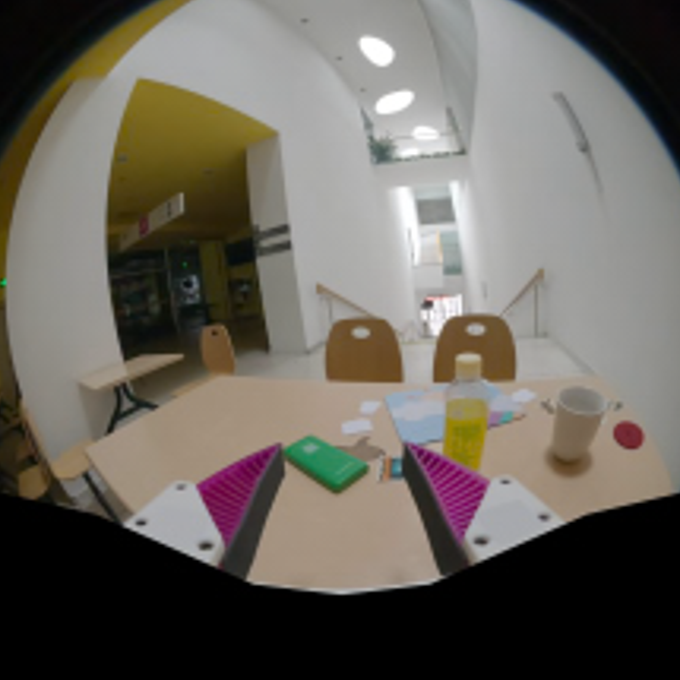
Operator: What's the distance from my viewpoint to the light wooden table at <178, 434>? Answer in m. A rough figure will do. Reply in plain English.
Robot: Roughly 0.5 m from the viewpoint.
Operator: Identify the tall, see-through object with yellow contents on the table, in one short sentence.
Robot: It is a bottle of yellow liquid.
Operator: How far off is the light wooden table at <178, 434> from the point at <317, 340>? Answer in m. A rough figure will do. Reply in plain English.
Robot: ~3.6 m
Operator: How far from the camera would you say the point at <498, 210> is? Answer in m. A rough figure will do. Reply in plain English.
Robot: The point at <498, 210> sits about 5.1 m away.
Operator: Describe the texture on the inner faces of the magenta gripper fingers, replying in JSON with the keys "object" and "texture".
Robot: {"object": "magenta gripper fingers", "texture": "ridged"}
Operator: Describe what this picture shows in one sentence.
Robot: A gripper with two ridged fingers reaches over a light wooden table holding several small items, with wooden chairs, white walls and a bright corridor behind it.
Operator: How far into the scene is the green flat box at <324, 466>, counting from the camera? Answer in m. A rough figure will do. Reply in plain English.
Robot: About 0.4 m from the camera.
